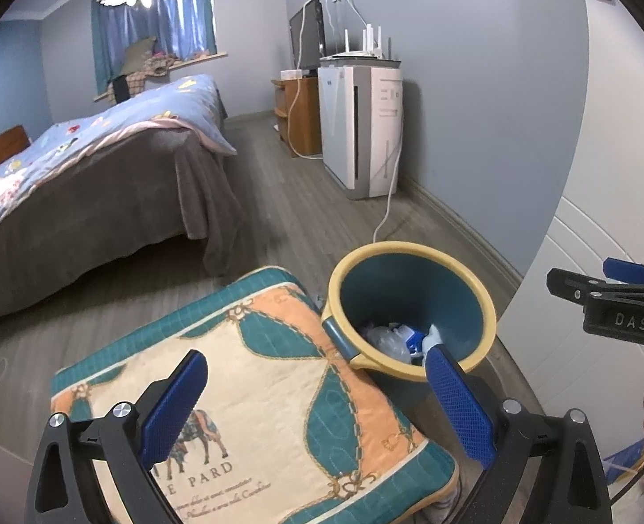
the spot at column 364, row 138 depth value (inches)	38
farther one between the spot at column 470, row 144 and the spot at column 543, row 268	spot at column 470, row 144
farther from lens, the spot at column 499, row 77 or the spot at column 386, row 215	spot at column 386, row 215
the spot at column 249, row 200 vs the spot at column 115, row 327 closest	spot at column 115, row 327
